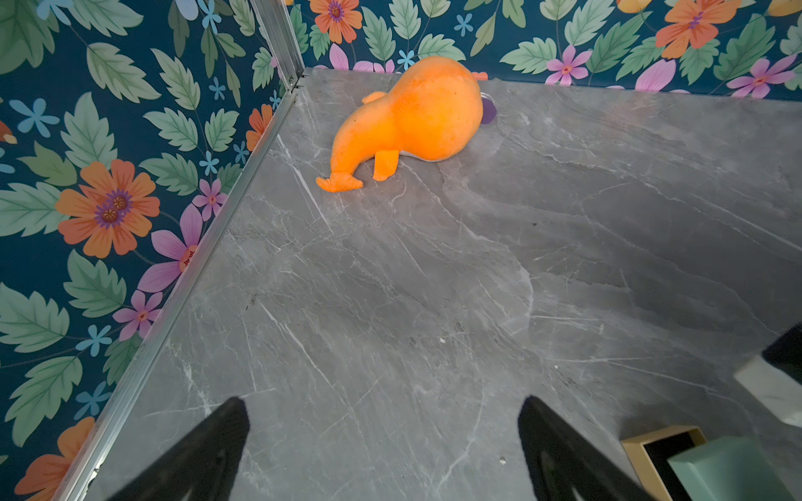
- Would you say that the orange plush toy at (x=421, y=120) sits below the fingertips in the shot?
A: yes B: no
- B
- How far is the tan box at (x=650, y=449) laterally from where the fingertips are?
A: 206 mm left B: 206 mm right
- B
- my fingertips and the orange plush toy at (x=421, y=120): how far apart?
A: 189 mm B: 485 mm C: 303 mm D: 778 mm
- C
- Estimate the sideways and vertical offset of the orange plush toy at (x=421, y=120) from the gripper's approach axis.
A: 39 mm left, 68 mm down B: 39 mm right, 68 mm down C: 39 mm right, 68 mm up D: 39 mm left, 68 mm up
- C
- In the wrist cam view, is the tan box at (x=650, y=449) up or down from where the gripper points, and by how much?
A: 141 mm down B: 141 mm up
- A
